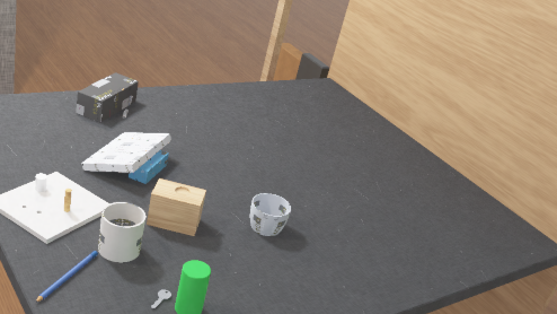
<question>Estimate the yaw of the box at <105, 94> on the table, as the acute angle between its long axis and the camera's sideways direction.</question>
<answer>About 70°</answer>
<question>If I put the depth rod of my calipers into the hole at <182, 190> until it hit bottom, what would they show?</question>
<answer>About 0.4 centimetres</answer>
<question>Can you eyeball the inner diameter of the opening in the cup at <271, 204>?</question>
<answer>About 6.6 centimetres</answer>
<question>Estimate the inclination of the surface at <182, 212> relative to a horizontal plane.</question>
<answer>About 90°</answer>
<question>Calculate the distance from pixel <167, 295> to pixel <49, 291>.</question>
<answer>About 16.0 centimetres</answer>
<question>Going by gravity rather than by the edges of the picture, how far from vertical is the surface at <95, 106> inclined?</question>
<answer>About 0°</answer>
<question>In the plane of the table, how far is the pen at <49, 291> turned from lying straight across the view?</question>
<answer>About 68°</answer>
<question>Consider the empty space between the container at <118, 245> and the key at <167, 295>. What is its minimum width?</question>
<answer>About 7.9 centimetres</answer>
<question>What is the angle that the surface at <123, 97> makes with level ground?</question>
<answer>About 89°</answer>
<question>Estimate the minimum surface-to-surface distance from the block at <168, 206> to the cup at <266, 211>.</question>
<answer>About 8.1 centimetres</answer>
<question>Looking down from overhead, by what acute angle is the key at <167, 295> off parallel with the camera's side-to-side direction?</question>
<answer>About 68°</answer>
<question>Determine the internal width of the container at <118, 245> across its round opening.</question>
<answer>About 5.9 centimetres</answer>
